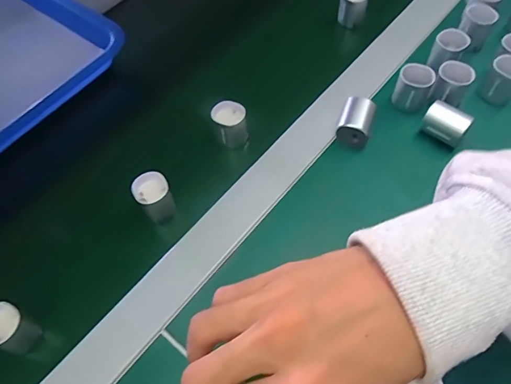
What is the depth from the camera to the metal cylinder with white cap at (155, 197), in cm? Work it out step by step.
Edges: (141, 174), (168, 220)
Physical size parallel to the image plane ≈ 4.6 cm
Size in the image = √((168 − 141)² + (220 − 174)²) = 53 px
Focal length ≈ 420 px
Depth = focal length × physical size ÷ size in the image = 420 × 4.6 ÷ 53 = 36.5 cm
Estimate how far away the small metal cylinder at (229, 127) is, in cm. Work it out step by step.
Edges: (230, 100), (230, 148)
Physical size parallel to the image plane ≈ 4.6 cm
Size in the image = 148 − 100 = 48 px
Depth = focal length × physical size ÷ size in the image = 420 × 4.6 ÷ 48 = 40.2 cm
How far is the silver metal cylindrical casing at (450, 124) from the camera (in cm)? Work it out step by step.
Edges: (426, 112), (465, 134)
Physical size parallel to the image plane ≈ 4.0 cm
Size in the image = √((465 − 426)² + (134 − 112)²) = 45 px
Depth = focal length × physical size ÷ size in the image = 420 × 4.0 ÷ 45 = 37.3 cm
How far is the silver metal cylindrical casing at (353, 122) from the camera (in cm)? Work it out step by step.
Edges: (363, 97), (348, 147)
Physical size parallel to the image plane ≈ 4.8 cm
Size in the image = √((363 − 348)² + (147 − 97)²) = 52 px
Depth = focal length × physical size ÷ size in the image = 420 × 4.8 ÷ 52 = 38.8 cm
